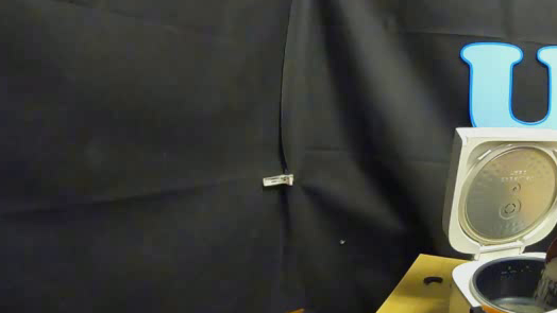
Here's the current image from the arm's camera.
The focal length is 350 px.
what is distance of the white rice cooker near (x=461, y=292) to the camera
No need to be exact.
Around 415 millimetres.
Who's farther from the camera here, the point at (x=398, y=290) or the dark inner pot near (x=515, y=285)?
The point at (x=398, y=290) is more distant.
Which is the far one, the point at (x=116, y=70) or the point at (x=204, y=265)?
I'd go with the point at (x=204, y=265).
For the point at (x=383, y=285) and the point at (x=235, y=66), which is farther from the camera?
the point at (x=383, y=285)
